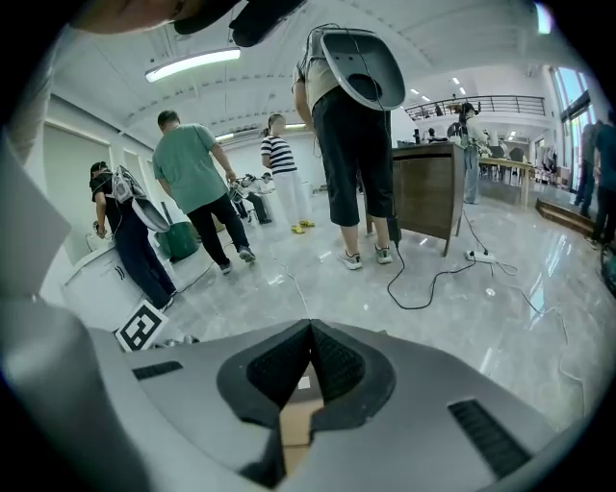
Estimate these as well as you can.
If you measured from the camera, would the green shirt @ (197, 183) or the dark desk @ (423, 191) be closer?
dark desk
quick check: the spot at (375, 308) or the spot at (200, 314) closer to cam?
spot at (375, 308)
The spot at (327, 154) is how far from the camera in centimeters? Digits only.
66.4
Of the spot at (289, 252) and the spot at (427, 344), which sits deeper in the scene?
spot at (289, 252)
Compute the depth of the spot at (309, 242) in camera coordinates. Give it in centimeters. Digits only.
150.7
